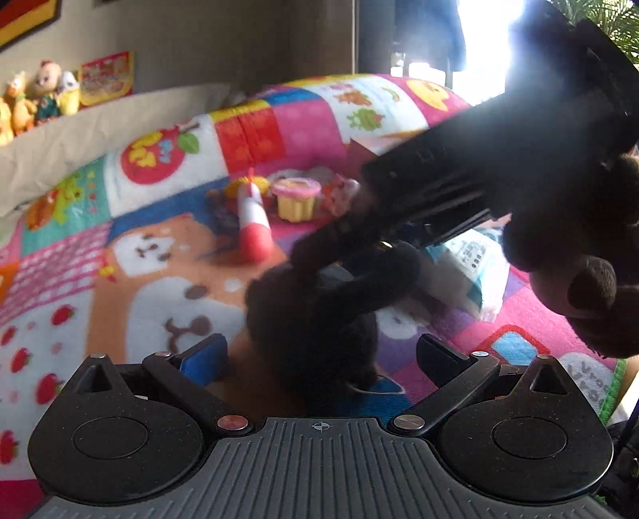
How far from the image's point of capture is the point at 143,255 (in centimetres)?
29.1

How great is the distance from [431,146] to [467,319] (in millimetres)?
179

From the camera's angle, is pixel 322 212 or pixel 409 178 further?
pixel 322 212

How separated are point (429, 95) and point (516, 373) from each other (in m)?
0.668

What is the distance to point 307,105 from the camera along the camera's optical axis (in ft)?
1.519

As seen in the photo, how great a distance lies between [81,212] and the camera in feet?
1.180

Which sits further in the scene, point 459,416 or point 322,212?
point 322,212

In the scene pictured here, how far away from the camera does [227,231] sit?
334 mm

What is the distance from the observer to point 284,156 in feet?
1.503

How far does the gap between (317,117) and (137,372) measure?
0.480 m

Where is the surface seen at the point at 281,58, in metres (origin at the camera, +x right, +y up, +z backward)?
(-0.165, 0.865, -1.037)

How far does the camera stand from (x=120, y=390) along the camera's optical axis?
6.5cm

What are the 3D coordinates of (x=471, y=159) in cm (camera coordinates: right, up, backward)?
(4.8, 3.3, -8.3)

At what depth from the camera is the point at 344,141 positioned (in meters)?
0.483

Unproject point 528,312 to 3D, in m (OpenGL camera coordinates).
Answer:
(0.190, -0.045, -0.224)

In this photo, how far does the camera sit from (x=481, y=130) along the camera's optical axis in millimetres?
78

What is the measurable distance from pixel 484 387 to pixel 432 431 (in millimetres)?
28

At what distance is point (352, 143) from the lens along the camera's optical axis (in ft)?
1.431

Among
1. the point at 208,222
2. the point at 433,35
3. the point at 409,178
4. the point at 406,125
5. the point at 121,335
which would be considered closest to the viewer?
the point at 409,178

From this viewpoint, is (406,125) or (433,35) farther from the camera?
(433,35)

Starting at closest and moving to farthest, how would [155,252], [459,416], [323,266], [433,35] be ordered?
[459,416] → [323,266] → [155,252] → [433,35]

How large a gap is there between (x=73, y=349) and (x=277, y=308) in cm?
19.2

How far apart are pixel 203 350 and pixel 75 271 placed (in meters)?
0.282
